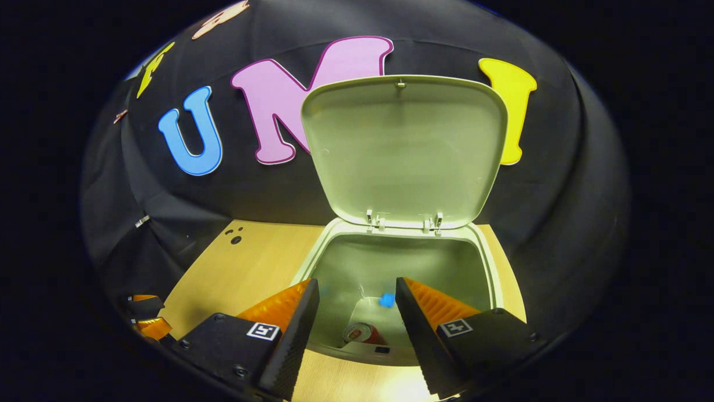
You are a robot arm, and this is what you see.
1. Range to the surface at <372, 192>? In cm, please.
20.9 cm from the camera.
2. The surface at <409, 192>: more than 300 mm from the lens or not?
no
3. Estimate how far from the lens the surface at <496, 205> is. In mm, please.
Its depth is about 439 mm.
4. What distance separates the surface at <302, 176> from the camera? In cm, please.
That's 45.6 cm.
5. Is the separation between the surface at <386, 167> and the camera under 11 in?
yes
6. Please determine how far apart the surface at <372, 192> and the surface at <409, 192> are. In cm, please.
I get 4.1 cm.
